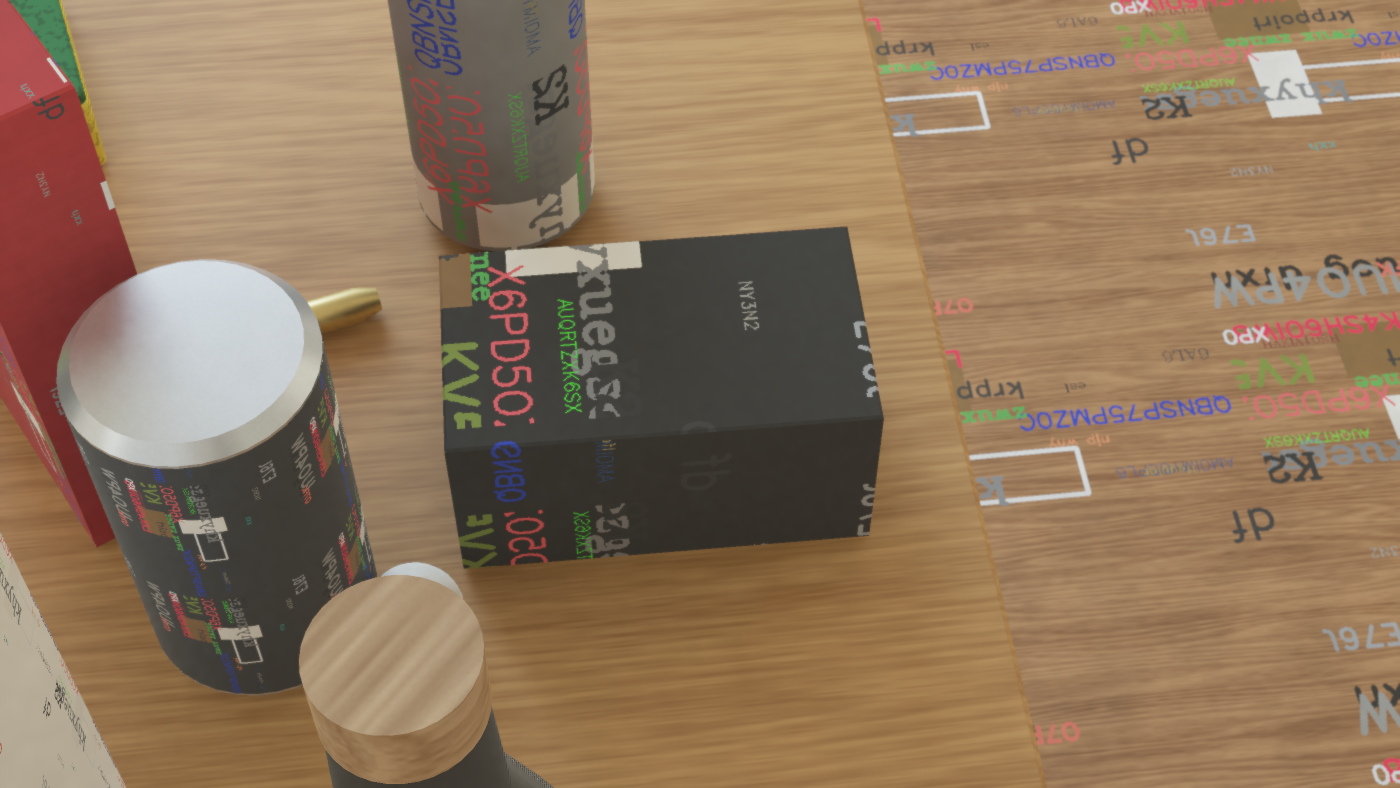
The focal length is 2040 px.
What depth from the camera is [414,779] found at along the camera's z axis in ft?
1.103

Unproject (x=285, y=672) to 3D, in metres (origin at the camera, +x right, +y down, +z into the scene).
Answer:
(-0.117, 0.079, 0.576)

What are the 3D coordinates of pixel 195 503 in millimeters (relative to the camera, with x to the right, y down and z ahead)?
(-125, 27, 505)

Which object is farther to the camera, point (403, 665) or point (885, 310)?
point (885, 310)

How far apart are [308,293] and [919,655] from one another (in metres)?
0.238

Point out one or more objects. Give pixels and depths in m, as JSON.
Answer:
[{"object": "can", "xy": [218, 464], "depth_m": 0.495}]

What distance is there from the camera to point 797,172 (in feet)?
2.338

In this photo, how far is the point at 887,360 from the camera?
2.173 ft

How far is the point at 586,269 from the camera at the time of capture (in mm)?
604

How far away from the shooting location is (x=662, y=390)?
0.577 metres

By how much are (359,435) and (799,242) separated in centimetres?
15.3

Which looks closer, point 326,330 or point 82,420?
point 82,420

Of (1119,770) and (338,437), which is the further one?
(1119,770)

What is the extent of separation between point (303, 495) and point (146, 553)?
0.045 m

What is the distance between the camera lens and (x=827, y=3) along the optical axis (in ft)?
2.509

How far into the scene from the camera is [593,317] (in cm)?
59.3

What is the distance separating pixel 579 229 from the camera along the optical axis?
69.6 centimetres

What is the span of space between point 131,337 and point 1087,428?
45.52 inches
